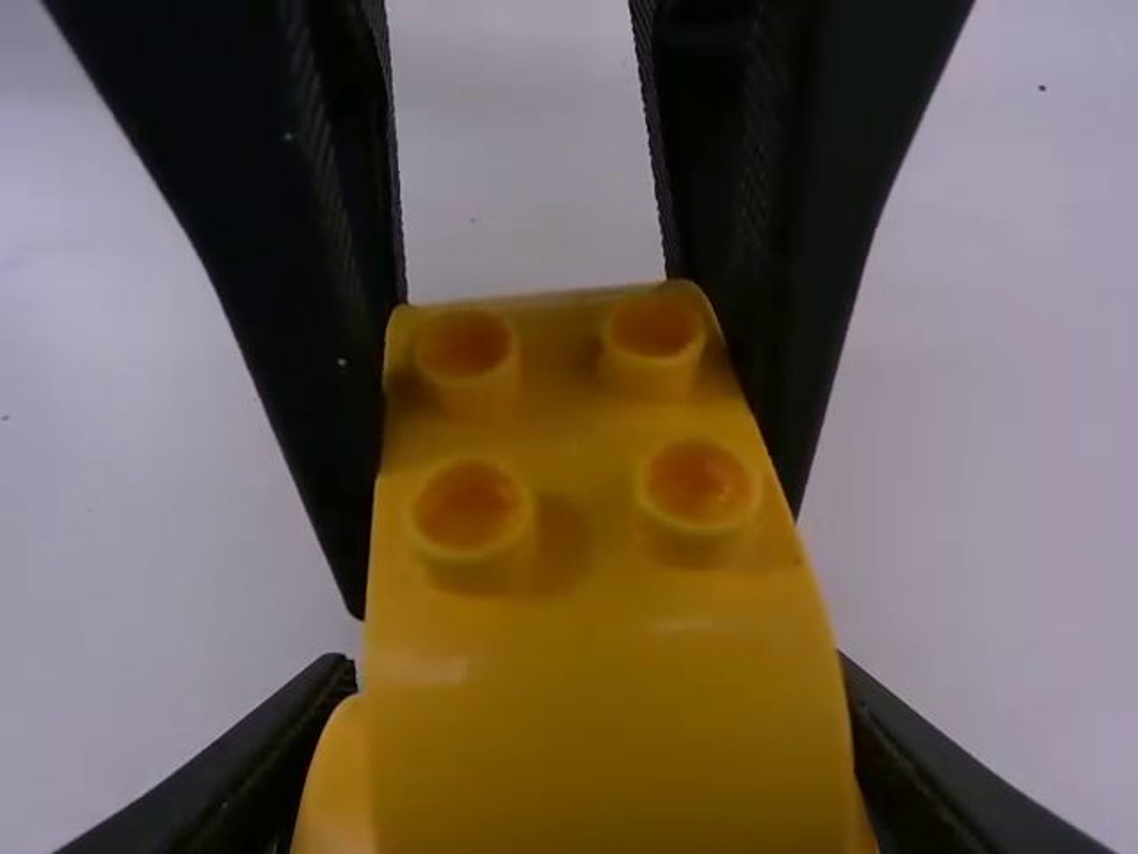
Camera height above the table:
10.6 centimeters
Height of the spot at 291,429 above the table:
5.8 centimeters
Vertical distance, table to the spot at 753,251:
7.0 centimeters
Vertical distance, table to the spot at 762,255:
7.0 centimeters
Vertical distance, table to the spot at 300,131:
8.1 centimeters
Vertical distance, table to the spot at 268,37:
8.7 centimeters
